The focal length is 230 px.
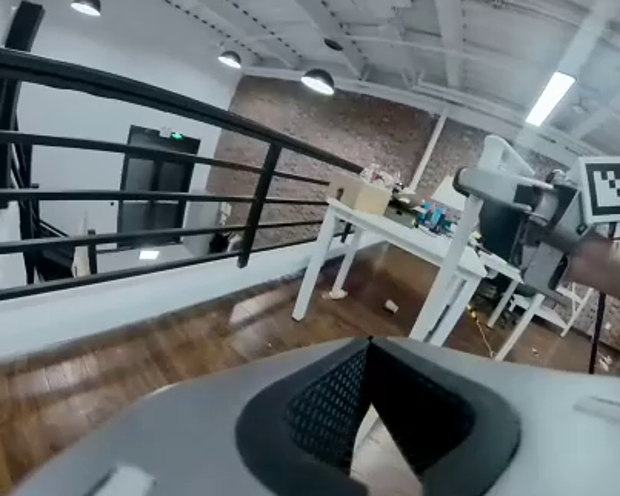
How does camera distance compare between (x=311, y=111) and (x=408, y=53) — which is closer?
(x=408, y=53)

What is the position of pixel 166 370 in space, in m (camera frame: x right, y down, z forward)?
(-0.593, 0.494, 0.868)

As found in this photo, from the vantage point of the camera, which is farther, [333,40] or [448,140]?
[448,140]

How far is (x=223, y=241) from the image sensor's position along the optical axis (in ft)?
19.302

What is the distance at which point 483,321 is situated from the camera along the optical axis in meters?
1.942

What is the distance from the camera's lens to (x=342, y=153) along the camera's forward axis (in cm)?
428.4

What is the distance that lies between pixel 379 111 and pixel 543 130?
2.850 meters

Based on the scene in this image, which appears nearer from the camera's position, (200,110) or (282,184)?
(200,110)

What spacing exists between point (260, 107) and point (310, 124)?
1712 millimetres

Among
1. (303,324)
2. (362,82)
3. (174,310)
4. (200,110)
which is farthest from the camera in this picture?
(362,82)

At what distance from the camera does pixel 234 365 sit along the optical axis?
1007 mm

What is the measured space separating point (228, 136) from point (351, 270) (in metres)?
5.731

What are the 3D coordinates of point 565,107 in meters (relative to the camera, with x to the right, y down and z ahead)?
(3.294, -1.861, 1.570)

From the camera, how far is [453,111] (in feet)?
9.771

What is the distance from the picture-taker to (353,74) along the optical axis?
399.3 cm

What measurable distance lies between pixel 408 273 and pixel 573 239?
2.768m

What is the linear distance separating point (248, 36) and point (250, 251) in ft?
15.222

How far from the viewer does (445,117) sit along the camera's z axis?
9.858ft

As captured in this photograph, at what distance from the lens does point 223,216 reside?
20.828 ft

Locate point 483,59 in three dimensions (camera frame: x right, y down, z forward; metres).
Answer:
(1.760, -2.032, 1.555)

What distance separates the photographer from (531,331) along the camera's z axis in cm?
193.7

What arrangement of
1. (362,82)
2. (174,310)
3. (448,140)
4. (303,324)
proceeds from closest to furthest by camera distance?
(174,310)
(303,324)
(448,140)
(362,82)

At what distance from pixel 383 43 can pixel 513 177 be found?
4.118m
